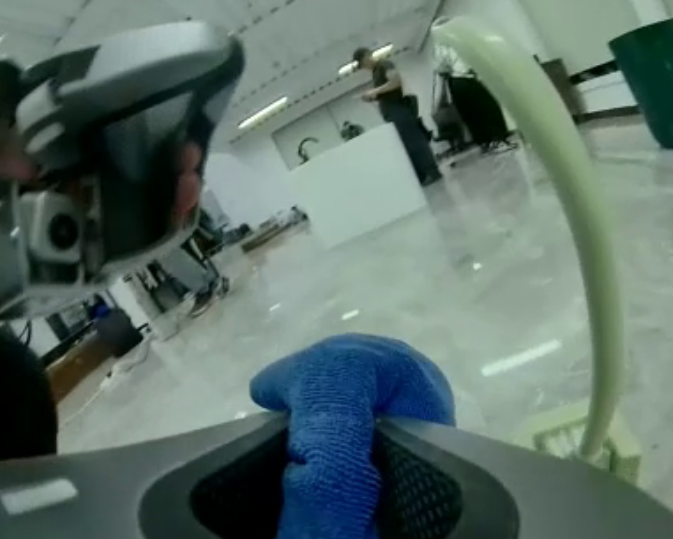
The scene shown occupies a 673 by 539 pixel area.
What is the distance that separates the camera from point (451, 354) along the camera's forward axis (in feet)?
1.43

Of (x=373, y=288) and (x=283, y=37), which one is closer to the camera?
(x=373, y=288)

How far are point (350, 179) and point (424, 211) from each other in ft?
1.60

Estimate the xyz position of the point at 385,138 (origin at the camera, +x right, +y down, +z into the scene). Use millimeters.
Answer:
(296, -787, 1508)

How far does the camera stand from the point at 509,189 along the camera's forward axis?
114.0 centimetres

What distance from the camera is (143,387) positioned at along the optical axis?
96.7cm

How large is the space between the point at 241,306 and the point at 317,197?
82.0 cm

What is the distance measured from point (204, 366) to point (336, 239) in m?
1.14

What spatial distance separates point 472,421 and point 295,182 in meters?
1.61

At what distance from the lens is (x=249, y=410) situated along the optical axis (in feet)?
1.76

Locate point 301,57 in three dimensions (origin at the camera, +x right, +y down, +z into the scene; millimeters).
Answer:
(-629, -3832, 4108)

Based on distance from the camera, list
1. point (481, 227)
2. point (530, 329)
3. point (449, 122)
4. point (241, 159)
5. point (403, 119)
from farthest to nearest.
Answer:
point (241, 159)
point (449, 122)
point (403, 119)
point (481, 227)
point (530, 329)

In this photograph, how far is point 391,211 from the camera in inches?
64.75

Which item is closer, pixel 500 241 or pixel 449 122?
pixel 500 241

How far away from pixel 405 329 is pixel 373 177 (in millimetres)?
1237

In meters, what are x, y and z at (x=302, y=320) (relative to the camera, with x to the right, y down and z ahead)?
(-0.114, 0.173, 0.884)

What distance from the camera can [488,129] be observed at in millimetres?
2476

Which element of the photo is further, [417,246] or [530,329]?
[417,246]

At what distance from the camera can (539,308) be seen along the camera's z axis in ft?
1.37

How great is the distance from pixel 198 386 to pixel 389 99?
2.70 meters

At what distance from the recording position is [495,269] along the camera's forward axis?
0.60 m

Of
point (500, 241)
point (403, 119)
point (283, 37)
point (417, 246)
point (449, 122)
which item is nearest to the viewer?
point (500, 241)

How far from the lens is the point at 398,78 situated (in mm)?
2216
